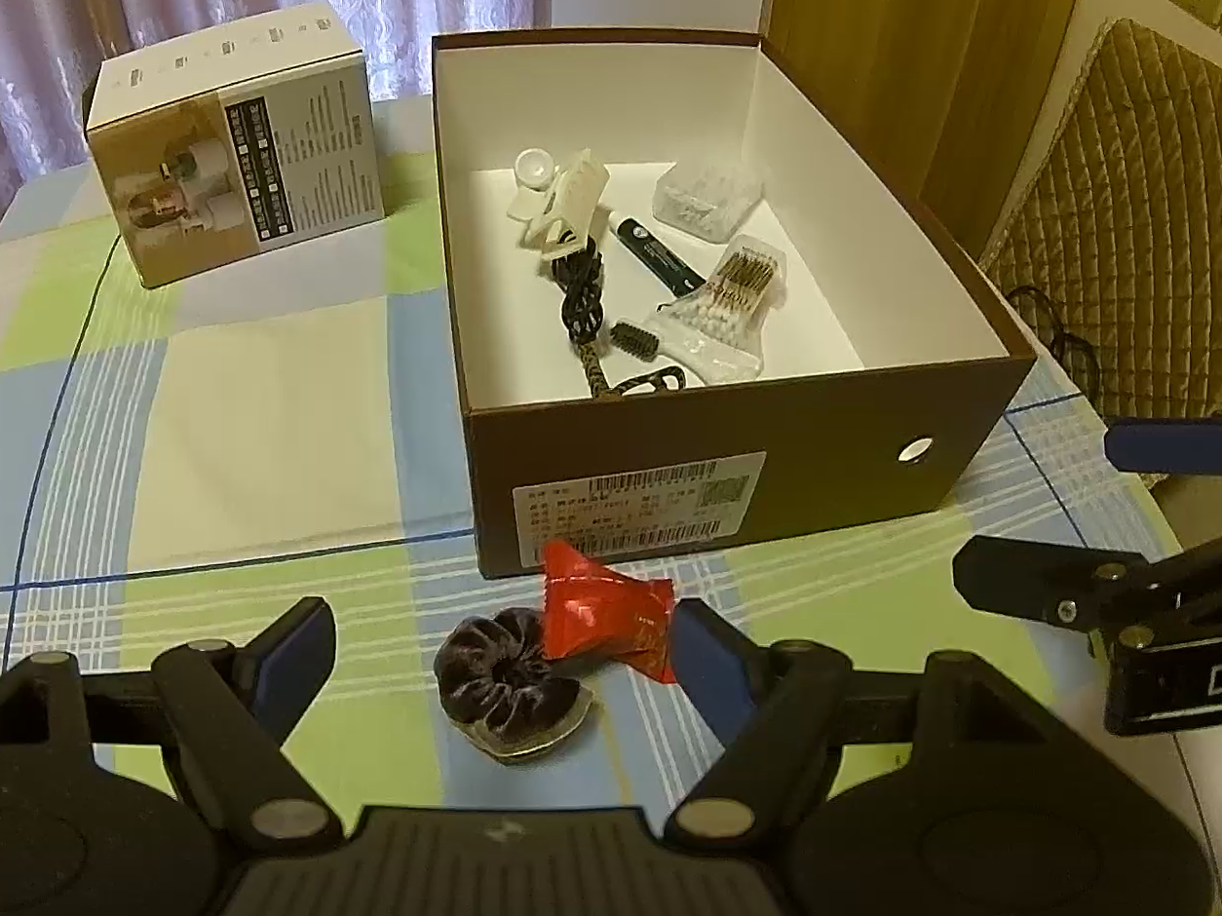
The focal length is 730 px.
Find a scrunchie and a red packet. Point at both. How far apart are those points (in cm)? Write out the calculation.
Scrunchie: at (515, 685), depth ≈ 26.1 cm
Red packet: at (607, 610), depth ≈ 27.9 cm
Offset across the image ≈ 4.4 cm
Depth offset = 27.9 - 26.1 = 1.8 cm
Straight-line distance = sqrt(offset across the image^2 + depth offset^2) = sqrt(4.4^2 + 1.8^2) = 4.8 cm
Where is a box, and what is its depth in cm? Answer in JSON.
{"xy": [731, 487], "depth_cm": 28.7}
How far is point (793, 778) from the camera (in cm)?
6.4
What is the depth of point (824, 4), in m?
0.603
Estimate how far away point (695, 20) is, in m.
0.762
